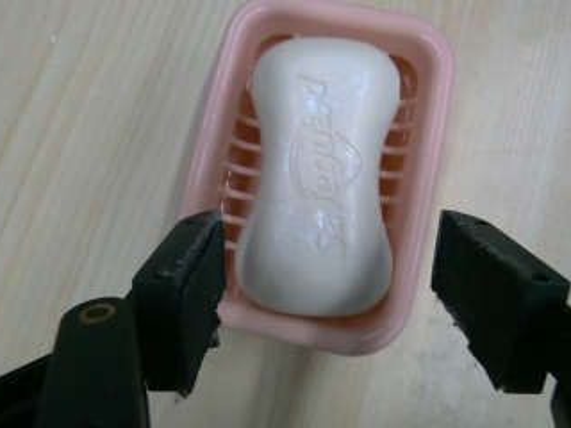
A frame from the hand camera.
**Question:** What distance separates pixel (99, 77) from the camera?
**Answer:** Around 7.0 inches

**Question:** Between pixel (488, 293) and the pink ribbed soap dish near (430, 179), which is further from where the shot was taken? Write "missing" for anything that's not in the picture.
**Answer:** The pink ribbed soap dish near (430, 179)

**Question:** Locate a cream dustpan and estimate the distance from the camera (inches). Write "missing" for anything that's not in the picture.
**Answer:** missing

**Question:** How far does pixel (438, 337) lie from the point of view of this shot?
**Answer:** Around 6.1 inches

